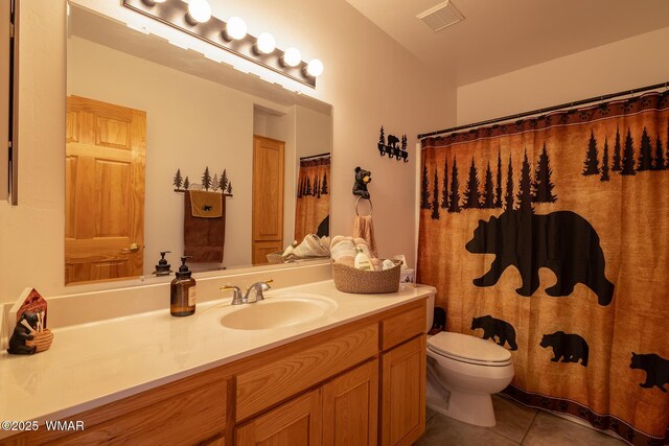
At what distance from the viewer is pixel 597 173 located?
174 cm

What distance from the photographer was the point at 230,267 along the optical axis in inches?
53.1

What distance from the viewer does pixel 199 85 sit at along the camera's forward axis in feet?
4.18

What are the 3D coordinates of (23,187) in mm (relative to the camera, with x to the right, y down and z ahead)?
(-895, -102, 890)

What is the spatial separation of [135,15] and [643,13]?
2766 millimetres

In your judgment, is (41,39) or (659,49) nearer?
(41,39)

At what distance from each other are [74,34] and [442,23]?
6.46 feet

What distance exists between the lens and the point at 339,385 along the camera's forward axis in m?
1.07

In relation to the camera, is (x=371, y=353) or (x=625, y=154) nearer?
(x=371, y=353)

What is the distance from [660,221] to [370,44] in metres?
1.88

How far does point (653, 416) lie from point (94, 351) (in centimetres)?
239

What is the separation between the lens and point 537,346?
75.4 inches

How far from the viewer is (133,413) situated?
0.64 metres

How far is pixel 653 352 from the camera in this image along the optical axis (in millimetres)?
1551

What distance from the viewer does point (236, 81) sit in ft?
4.57

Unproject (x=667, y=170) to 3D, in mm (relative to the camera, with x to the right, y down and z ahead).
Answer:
(1665, -261, 1548)

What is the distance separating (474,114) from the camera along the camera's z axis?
9.29 ft

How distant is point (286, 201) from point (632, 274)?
6.04 feet

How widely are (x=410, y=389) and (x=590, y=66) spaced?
2.62m

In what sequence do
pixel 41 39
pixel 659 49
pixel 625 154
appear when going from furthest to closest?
pixel 659 49, pixel 625 154, pixel 41 39

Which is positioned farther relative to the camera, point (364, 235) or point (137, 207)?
point (364, 235)

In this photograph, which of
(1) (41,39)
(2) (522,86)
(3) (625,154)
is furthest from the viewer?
(2) (522,86)

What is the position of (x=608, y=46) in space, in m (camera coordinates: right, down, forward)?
(1.97, -1.27, 2.22)
